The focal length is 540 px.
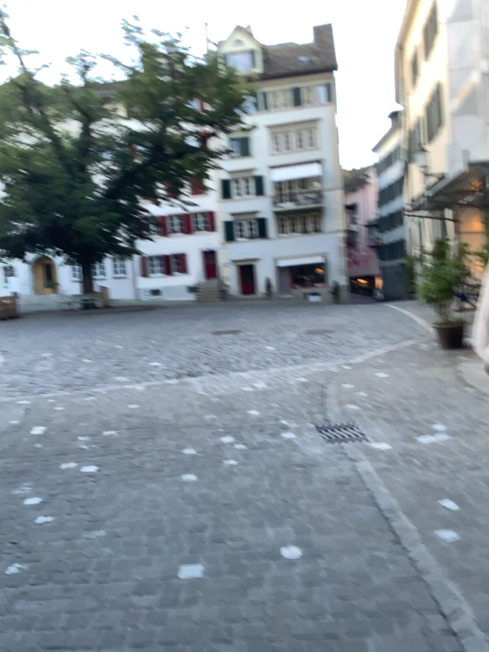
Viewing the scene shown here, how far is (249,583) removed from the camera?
2.33 metres

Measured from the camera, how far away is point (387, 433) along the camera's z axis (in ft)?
14.0

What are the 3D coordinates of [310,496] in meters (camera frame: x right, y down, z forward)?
(0.40, 1.07, 3.23)

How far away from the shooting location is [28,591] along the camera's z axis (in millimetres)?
2355

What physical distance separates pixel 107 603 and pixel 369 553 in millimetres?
1205

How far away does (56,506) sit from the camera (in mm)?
3270

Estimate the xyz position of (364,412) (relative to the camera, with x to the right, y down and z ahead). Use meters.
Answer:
(1.09, 0.85, 4.86)

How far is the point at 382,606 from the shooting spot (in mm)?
2121

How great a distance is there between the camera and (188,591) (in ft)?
7.56

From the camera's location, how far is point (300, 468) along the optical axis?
3.71m

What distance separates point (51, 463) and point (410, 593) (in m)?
2.85

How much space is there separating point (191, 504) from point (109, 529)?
50cm

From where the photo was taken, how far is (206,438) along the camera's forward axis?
4496mm

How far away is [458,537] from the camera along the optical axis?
104 inches

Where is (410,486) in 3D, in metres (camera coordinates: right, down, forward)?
(1.02, 1.03, 3.29)
